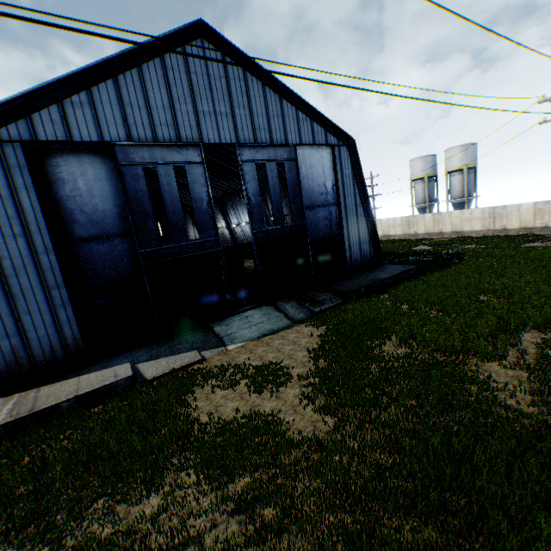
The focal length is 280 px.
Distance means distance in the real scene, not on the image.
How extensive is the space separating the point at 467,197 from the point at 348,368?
4274cm

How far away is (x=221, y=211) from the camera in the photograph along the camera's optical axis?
47844mm

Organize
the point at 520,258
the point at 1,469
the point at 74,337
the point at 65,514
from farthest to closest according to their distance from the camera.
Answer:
1. the point at 520,258
2. the point at 74,337
3. the point at 1,469
4. the point at 65,514

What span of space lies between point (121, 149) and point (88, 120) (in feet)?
5.75

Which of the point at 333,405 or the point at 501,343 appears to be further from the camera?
the point at 501,343

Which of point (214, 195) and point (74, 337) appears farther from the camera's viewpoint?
point (214, 195)

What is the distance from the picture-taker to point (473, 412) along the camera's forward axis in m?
7.66

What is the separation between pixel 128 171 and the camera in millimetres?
14156

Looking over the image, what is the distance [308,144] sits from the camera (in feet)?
66.4

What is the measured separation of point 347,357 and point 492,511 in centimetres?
663

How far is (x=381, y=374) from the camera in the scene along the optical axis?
32.6ft

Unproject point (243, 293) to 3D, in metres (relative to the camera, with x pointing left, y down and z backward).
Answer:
(2.75, 1.50, -23.45)

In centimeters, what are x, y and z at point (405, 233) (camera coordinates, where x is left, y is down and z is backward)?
(-2077, -665, -4388)

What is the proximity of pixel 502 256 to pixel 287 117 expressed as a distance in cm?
2121

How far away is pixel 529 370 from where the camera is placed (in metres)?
8.68

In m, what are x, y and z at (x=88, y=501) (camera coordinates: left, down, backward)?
(4.63, 5.58, -6.80)

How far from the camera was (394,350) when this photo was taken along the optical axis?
11.3 metres

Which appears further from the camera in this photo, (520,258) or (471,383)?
(520,258)

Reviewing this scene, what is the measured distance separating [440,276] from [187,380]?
1856 centimetres

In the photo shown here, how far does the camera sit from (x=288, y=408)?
9250 millimetres

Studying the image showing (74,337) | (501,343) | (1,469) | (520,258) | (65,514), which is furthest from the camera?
(520,258)

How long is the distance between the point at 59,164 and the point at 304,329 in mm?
14742

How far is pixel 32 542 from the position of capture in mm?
6051
